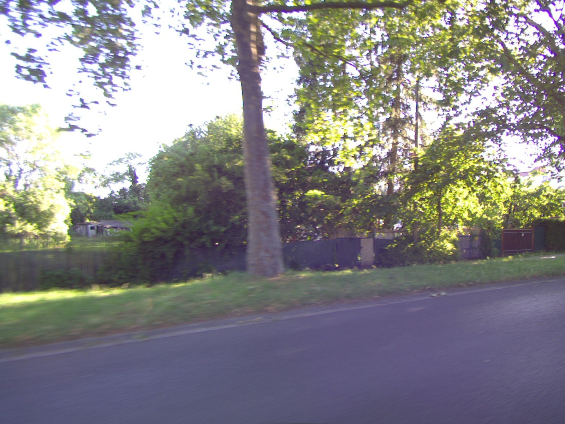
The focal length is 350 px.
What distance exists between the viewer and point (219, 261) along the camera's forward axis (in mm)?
13713

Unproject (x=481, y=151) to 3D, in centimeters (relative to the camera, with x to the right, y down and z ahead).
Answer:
(857, -252, 1446)

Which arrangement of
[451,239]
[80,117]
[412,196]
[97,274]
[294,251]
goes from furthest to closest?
[451,239] > [412,196] > [294,251] > [97,274] > [80,117]

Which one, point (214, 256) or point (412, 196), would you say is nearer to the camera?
point (214, 256)

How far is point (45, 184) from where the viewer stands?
3542 cm

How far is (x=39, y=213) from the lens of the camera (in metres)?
33.6

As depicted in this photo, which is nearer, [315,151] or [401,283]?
[401,283]

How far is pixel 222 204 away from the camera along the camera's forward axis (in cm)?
1328

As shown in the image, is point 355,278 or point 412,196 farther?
point 412,196

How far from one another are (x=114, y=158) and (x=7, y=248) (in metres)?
45.2

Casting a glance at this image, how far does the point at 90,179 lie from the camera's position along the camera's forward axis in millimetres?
53811

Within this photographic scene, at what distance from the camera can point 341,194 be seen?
664 inches

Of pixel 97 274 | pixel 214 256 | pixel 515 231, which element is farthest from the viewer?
pixel 515 231

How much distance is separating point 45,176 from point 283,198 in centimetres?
3217

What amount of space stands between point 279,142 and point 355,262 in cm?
666

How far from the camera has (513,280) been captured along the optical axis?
8.19 metres

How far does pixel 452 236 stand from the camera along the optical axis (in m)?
19.0

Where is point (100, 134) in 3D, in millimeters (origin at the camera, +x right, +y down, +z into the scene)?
(-4402, -1810, 8753)

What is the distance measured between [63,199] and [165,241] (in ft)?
98.6

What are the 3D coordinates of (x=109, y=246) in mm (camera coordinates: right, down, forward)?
(-5884, 1117, 12229)

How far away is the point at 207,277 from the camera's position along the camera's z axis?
12.5 meters

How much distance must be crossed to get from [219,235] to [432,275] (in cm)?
810

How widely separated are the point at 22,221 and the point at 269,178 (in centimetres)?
3435
